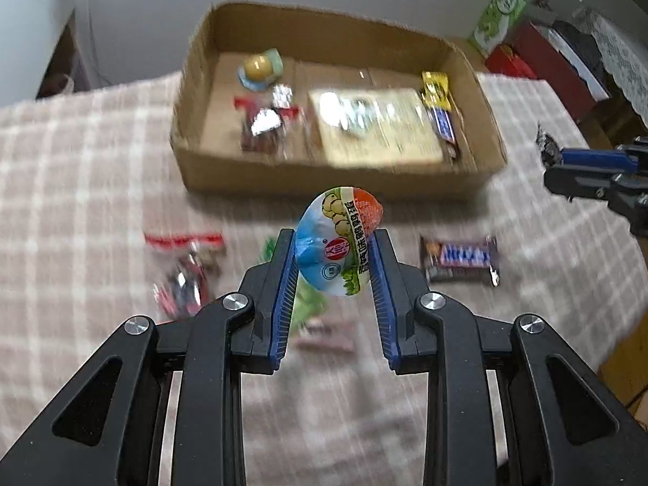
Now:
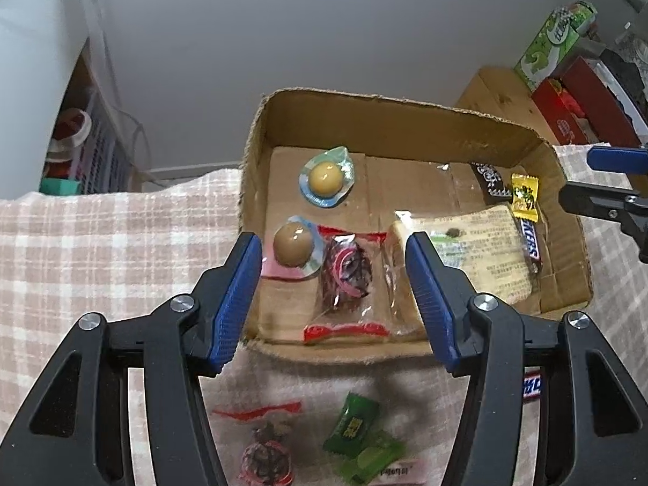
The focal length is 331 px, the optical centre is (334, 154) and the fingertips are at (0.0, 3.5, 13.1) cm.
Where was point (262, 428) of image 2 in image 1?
[185, 256]
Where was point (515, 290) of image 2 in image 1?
[422, 149]
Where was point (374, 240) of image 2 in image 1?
[293, 106]
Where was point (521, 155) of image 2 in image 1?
[436, 62]
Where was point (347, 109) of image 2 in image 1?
[276, 17]
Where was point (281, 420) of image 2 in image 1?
[203, 250]
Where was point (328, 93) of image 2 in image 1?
[261, 5]
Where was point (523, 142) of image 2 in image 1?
[434, 49]
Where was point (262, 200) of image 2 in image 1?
[206, 87]
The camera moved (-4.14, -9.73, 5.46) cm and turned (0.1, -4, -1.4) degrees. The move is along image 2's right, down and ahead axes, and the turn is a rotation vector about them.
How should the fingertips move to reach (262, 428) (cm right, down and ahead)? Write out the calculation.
In image 1: (185, 256)
Lens distortion: too large to triangulate
Depth: about 14.0 cm
Right of the camera: about -4.2 cm
Down from the camera: about 16.0 cm
Offset = (right, down, depth) - fingertips = (-4.2, 16.0, 14.0) - (0.0, 3.5, 13.1) = (-4.2, 12.5, 0.9) cm
Would closing now pinch that exact spot? no
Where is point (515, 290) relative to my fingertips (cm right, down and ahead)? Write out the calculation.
In image 1: (422, 149)
Lens distortion: too large to triangulate
Depth: about 19.5 cm
Right of the camera: about 12.9 cm
Down from the camera: about 9.7 cm
Offset = (right, down, depth) - fingertips = (12.9, 9.7, 19.5) - (0.0, 3.5, 13.1) = (12.9, 6.2, 6.4) cm
Would closing now pinch that exact spot? no
